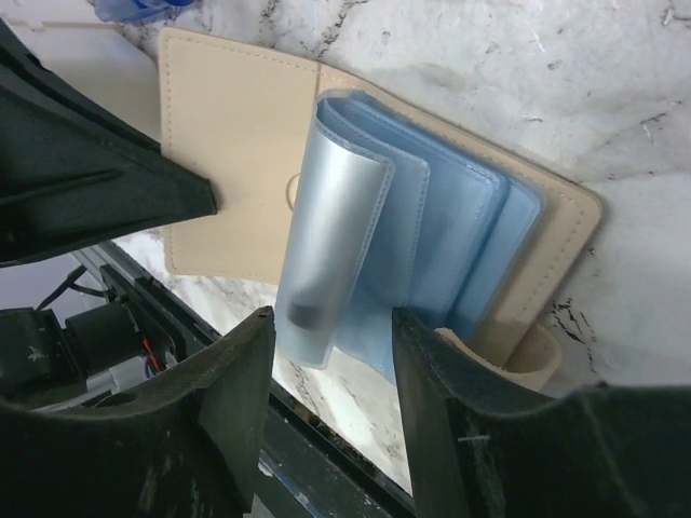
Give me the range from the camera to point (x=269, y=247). About 0.189 m.
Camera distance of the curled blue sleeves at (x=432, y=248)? About 0.125 m.
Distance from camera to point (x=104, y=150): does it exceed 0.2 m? No.
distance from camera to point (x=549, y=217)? About 0.109 m.
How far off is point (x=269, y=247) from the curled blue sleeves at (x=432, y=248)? About 0.088 m.
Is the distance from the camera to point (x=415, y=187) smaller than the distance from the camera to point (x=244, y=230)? Yes.
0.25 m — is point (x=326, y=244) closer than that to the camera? Yes.
